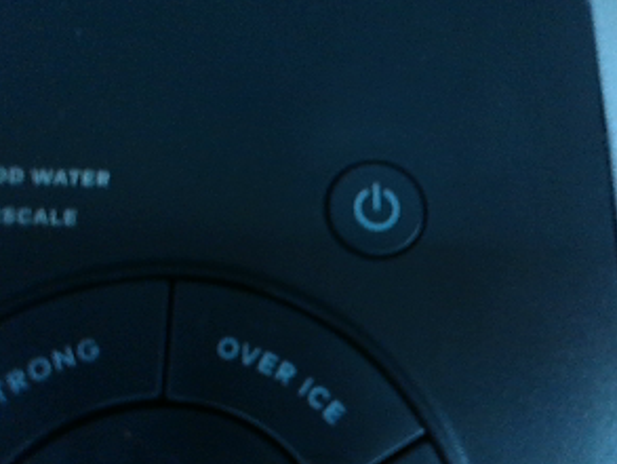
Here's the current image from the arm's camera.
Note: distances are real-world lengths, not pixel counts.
Euclidean distance the point at (x=377, y=256) to the point at (x=342, y=192)	1 cm.
d(the point at (x=188, y=418), the point at (x=340, y=104))	4 cm.
the point at (x=340, y=104) depth value	8 cm.
the point at (x=129, y=108) z distance from camera	8 cm.
the point at (x=140, y=376) distance from viewpoint	7 cm.
estimated 3D distance, the point at (x=140, y=376) to the point at (x=9, y=129)	3 cm.
the point at (x=9, y=129) depth value	8 cm.
the point at (x=188, y=418) camera range	7 cm.
